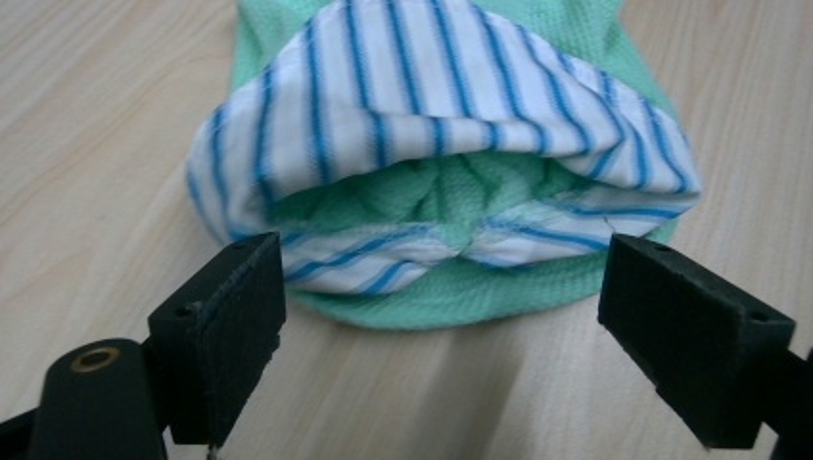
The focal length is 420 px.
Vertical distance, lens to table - 0.13 m
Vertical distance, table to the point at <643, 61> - 0.00 m
